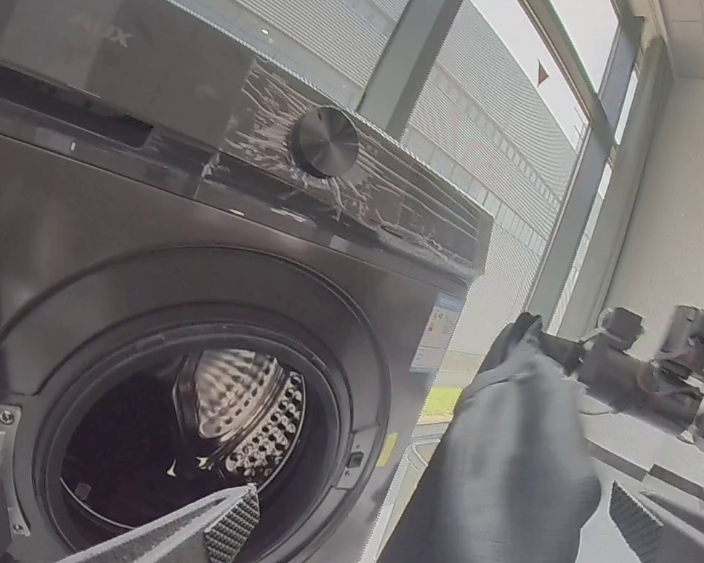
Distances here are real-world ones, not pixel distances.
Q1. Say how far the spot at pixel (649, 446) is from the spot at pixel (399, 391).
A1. About 2.411 meters, straight-line.

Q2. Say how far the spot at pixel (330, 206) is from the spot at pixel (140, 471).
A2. About 0.448 meters, straight-line.

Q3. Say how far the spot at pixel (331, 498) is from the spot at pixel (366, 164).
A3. About 0.417 meters, straight-line.

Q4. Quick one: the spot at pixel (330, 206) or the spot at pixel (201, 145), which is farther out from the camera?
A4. I'd go with the spot at pixel (330, 206).

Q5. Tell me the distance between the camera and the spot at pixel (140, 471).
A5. Depth: 0.466 meters.

